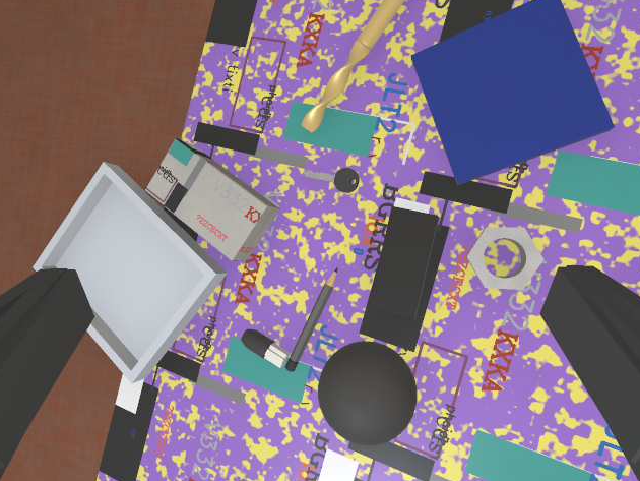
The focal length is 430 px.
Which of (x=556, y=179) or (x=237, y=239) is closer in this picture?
(x=556, y=179)

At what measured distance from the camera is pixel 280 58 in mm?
338

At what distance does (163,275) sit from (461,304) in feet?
0.788

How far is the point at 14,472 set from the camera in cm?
40.9

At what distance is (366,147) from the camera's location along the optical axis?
316 mm

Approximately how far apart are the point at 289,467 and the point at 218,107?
29.1 centimetres

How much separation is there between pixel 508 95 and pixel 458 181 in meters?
0.064

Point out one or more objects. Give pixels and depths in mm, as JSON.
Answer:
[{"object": "box", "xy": [211, 200], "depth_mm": 323}, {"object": "block", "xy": [403, 262], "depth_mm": 282}, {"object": "pencil", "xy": [311, 322], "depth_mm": 317}, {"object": "tile", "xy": [511, 89], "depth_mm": 279}, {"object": "key", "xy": [338, 179], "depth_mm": 318}, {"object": "plug", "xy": [264, 347], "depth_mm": 320}]

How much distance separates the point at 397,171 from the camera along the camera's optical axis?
1.012ft

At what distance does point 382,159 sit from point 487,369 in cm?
16.2

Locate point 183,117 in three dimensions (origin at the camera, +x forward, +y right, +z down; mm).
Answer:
(364, -117, -105)

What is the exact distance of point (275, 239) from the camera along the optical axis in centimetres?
33.5

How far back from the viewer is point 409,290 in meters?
0.280

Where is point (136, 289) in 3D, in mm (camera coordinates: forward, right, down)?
(369, -158, 42)

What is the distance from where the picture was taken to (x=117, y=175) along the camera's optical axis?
0.361 m

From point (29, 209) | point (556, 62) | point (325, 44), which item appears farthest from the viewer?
point (29, 209)

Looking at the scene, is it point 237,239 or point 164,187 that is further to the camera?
point 164,187

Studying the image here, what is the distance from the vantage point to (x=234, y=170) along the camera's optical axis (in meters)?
0.348
